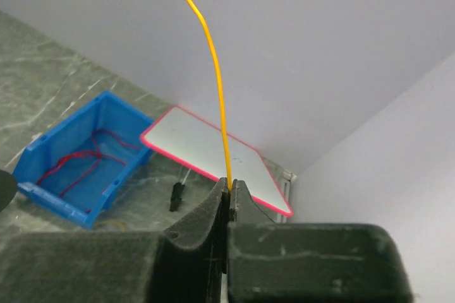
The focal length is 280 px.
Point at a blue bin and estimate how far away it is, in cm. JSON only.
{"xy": [107, 124], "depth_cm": 64.0}
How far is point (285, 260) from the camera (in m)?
0.031
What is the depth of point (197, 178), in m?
0.710
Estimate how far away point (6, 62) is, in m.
0.625
